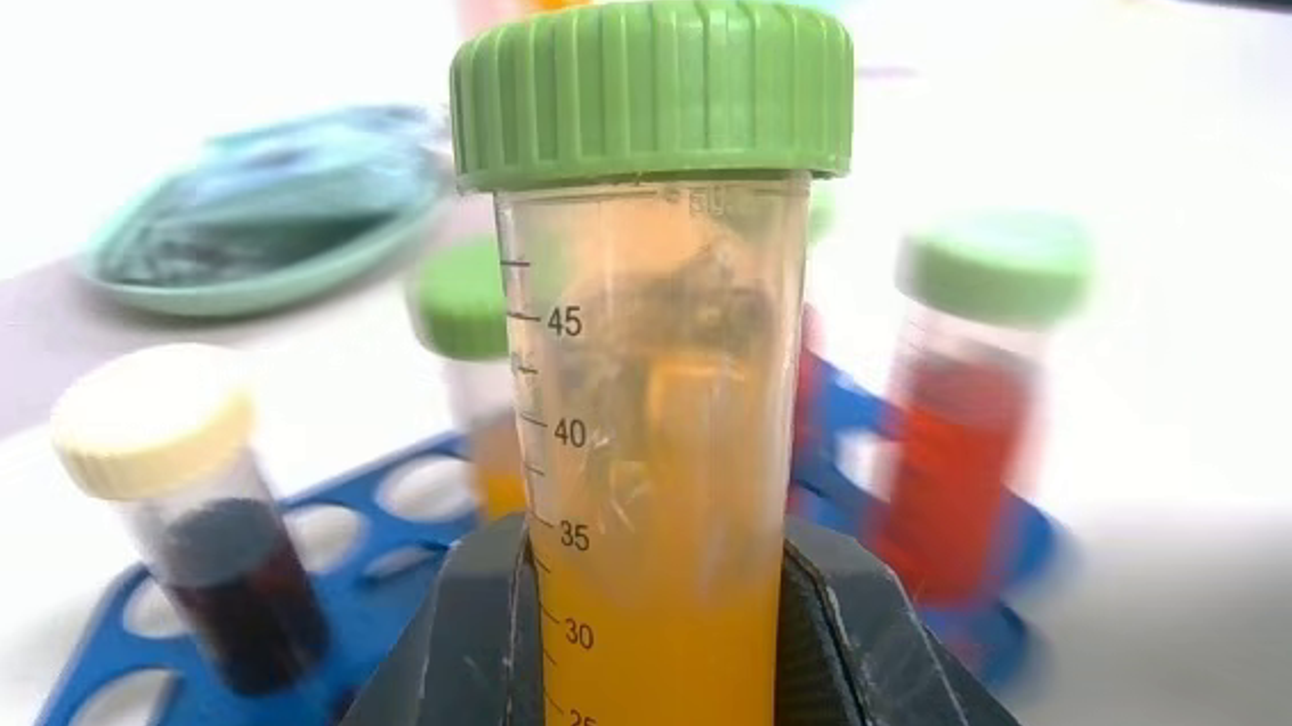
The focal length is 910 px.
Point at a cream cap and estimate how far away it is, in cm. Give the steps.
Pixel: (158, 416)
Endpoints: (60, 455), (247, 388)
Size in the image = sqrt((247 - 60)^2 + (455 - 388)^2) = 199 px
Real size ≈ 3.4 cm
Distance = focal length * real size / size in the image = 910 * 3.4 / 199 = 15.5 cm
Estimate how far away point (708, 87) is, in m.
0.065
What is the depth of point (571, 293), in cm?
7.4
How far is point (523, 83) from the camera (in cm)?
6.8
